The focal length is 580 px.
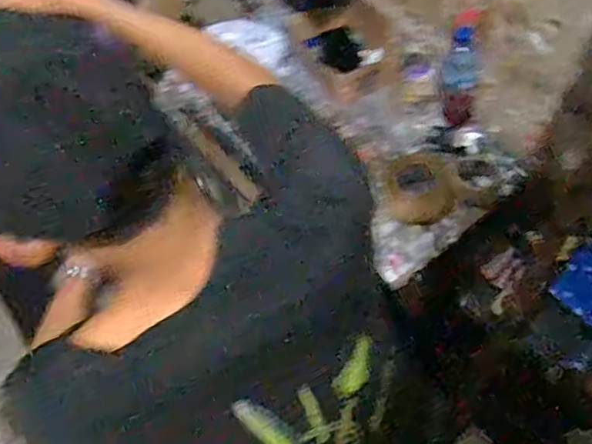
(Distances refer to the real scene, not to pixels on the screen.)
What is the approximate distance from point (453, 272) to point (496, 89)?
36.2 centimetres

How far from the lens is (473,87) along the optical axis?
109.2 cm

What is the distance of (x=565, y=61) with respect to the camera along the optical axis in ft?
2.944

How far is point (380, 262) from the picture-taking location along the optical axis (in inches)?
40.93

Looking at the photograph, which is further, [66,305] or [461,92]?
[461,92]

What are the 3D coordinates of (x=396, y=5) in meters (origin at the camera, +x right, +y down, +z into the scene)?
(0.204, -0.440, 1.131)

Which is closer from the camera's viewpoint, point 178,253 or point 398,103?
point 178,253

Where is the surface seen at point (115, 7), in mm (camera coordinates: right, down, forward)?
(-248, -303, 843)

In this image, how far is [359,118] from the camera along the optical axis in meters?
1.340

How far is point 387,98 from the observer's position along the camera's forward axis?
127.7cm

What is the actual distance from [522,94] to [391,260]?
1.296 feet

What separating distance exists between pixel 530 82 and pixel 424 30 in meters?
0.248

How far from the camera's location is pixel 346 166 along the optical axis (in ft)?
3.623

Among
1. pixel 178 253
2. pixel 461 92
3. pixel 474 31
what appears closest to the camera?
pixel 178 253

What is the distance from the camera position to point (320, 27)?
4.237 ft

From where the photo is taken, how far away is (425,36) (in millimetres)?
1121

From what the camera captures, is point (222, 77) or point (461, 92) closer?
point (222, 77)

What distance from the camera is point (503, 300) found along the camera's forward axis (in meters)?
1.013

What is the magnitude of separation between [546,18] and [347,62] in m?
0.525

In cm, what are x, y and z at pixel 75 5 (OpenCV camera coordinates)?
(-28.9, -29.2, 81.0)

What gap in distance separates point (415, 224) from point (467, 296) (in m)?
0.169

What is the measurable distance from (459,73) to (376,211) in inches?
12.96

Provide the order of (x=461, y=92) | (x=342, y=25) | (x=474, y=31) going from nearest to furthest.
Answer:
(x=474, y=31) → (x=461, y=92) → (x=342, y=25)
